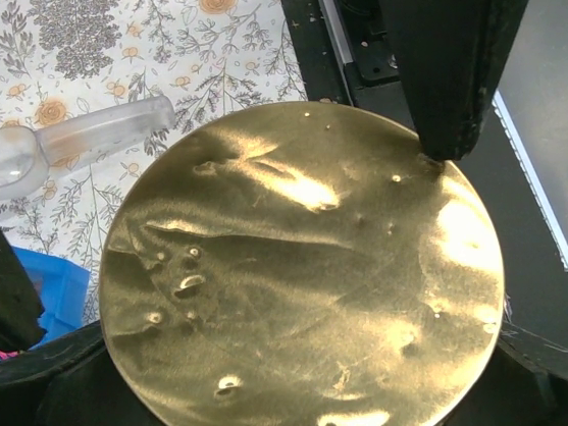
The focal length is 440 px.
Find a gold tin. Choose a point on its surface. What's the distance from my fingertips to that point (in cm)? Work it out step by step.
Where the fingertips would meet: at (306, 294), depth ≈ 14.9 cm
Gold tin: at (302, 296), depth ≈ 8.4 cm
Forward = object depth - fingertip depth = 8.4 - 14.9 = -6.5 cm
Right of the fingertips ≈ 0.0 cm
Down from the fingertips ≈ -0.8 cm
Total distance = √(forward² + right² + down²) = √((-6.5)² + 0.0² + (-0.8)²) = 6.5 cm
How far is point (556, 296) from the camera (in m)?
0.33
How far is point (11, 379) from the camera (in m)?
0.07
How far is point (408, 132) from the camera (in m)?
0.10
